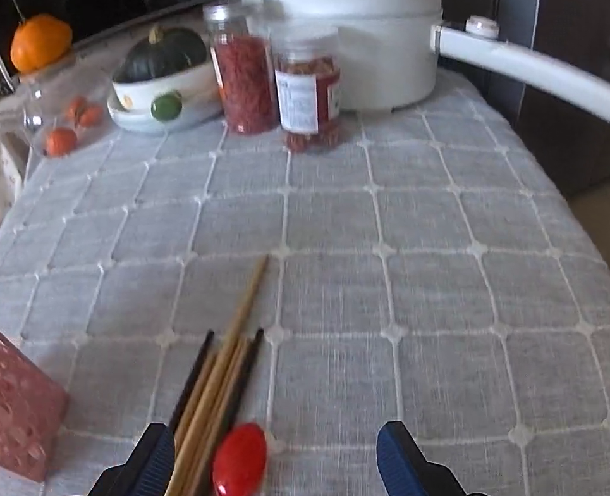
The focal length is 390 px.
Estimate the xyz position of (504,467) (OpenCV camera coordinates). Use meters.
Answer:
(0.109, 0.109, 0.163)

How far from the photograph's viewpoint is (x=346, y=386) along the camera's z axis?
0.206 metres

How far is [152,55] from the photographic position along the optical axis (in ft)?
1.237

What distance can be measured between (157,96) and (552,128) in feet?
1.899

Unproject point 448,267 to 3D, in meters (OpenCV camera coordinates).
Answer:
(0.100, 0.011, 0.261)

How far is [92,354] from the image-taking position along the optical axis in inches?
9.07

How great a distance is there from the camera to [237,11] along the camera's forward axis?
30.6cm

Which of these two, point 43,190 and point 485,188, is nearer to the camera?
point 485,188

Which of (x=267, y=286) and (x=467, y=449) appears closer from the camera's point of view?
(x=467, y=449)

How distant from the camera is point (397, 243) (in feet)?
0.916

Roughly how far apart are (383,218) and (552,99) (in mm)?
431

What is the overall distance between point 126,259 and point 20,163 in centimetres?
37.2

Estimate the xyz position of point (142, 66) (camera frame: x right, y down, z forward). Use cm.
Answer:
(-17.4, -21.3, 38.0)

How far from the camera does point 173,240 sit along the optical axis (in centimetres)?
29.8

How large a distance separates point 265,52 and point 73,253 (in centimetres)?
25.7

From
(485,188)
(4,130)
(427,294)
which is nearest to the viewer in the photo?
(427,294)

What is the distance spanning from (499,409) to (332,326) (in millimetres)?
113

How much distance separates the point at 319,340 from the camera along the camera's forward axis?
0.228 m

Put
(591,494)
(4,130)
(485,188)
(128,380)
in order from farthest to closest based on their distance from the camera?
(4,130)
(485,188)
(128,380)
(591,494)

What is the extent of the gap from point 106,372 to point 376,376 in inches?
6.74

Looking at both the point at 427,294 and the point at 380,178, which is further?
the point at 380,178

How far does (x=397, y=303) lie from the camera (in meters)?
0.243

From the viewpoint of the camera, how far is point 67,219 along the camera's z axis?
13.17 inches
